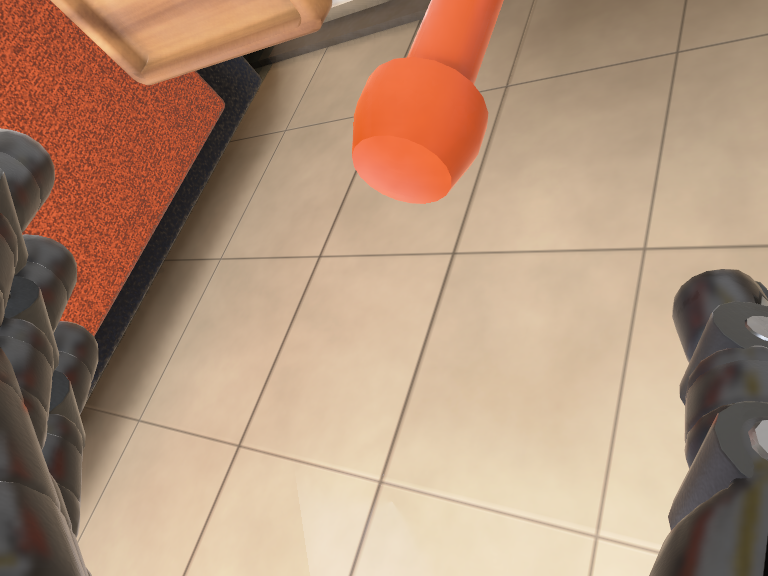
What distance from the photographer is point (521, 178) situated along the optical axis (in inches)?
37.40

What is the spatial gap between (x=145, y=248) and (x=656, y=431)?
97.5cm

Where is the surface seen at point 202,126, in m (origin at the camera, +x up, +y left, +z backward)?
(0.318, 0.357, -1.190)

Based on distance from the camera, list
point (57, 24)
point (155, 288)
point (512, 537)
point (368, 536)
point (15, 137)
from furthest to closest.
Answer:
point (155, 288) > point (57, 24) > point (368, 536) > point (512, 537) > point (15, 137)

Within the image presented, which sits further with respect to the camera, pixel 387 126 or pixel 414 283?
pixel 414 283

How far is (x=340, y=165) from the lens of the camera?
122.7 centimetres

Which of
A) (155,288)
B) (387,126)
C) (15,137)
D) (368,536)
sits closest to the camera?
(15,137)

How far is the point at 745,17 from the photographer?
34.95 inches

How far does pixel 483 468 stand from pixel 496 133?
575 millimetres

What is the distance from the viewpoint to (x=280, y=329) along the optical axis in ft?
3.469

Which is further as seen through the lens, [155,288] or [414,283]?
[155,288]

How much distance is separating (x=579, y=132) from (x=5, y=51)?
2.878 ft

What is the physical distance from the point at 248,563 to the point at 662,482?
1.800 feet

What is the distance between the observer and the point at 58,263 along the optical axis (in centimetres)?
12.5

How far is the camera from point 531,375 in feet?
2.504

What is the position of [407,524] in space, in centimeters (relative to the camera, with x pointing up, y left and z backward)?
(-29.1, -2.9, -74.4)

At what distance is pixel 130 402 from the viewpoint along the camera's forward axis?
1172mm

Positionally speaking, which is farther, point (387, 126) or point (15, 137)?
point (387, 126)

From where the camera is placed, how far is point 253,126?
1.515m

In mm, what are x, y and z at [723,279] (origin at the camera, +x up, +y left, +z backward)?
(2, -72, -129)

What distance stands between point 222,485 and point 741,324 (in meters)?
0.929

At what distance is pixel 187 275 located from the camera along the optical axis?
130.8 centimetres

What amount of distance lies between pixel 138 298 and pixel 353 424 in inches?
22.67
